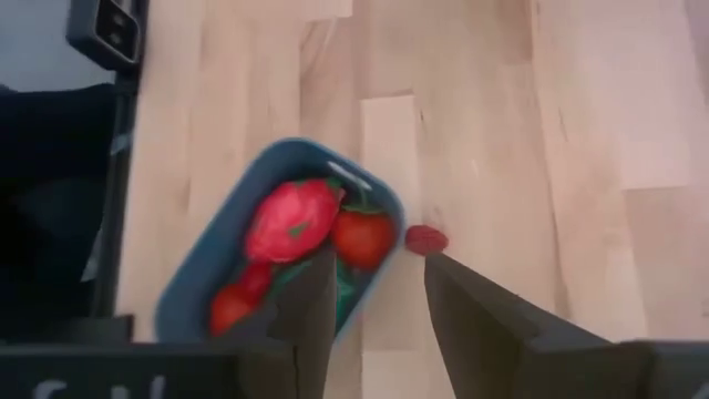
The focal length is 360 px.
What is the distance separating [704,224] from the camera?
23.7 centimetres

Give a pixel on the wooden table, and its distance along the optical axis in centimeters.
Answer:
(620, 132), 25.7 centimeters

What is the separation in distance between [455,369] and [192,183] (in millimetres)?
273

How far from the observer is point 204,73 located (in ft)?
1.047

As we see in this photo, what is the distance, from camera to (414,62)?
0.291 meters

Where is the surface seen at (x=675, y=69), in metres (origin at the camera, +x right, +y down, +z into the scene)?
(0.236, -0.096, 0.260)

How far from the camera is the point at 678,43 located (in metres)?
0.264

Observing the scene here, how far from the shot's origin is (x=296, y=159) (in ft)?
0.804

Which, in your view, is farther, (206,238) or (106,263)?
(106,263)

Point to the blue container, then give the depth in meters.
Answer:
[199,272], 0.235 meters

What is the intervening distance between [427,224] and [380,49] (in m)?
0.151

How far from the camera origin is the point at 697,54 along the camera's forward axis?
26.0 cm

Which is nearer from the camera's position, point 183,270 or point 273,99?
point 183,270

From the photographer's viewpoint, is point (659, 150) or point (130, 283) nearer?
point (659, 150)

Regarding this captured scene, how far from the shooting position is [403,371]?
0.806ft

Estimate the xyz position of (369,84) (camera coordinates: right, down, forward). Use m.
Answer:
(0.014, -0.095, 0.293)

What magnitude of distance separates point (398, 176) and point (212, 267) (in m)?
0.148

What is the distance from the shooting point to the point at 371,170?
10.95 inches

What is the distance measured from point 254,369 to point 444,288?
60 mm
